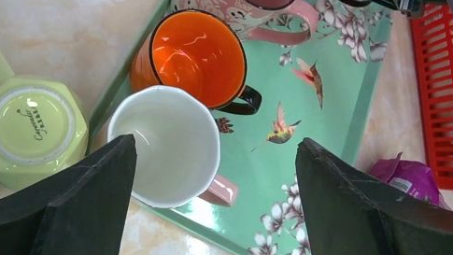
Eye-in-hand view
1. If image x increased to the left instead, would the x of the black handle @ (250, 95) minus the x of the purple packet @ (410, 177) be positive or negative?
Positive
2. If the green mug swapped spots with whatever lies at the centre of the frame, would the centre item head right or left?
Left
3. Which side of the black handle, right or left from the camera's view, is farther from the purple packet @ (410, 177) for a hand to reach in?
Left
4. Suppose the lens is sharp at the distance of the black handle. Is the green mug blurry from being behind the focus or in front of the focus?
In front of the focus
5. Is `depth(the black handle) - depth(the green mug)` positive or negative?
Positive
